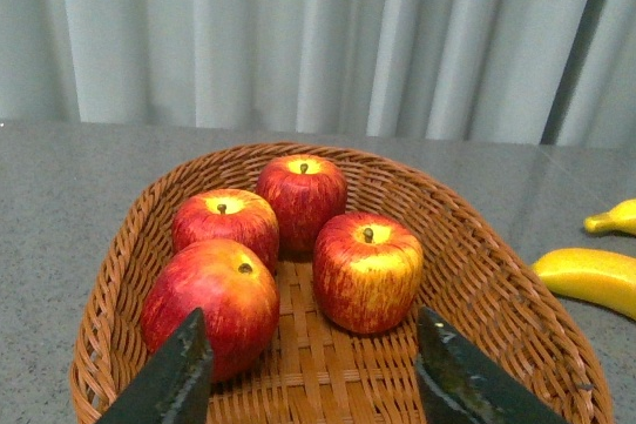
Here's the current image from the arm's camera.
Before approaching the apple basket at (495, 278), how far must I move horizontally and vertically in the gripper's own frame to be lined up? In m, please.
right: 0.133, then down: 0.104

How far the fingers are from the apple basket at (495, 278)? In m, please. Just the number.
0.224

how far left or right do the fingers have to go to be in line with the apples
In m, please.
right: 0.053

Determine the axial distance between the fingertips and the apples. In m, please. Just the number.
0.141

